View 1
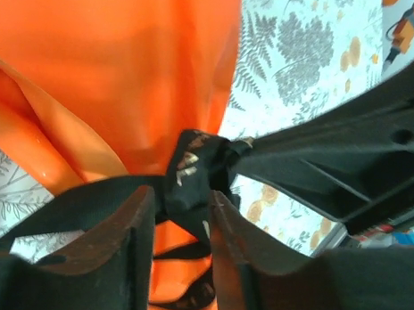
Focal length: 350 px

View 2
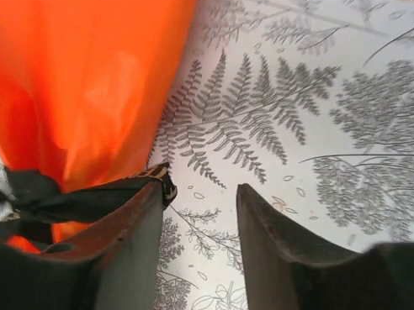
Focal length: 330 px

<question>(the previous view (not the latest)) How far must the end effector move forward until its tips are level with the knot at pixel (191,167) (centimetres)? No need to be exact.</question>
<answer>2 cm.</answer>
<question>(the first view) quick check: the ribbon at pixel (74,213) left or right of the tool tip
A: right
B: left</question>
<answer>B: left</answer>
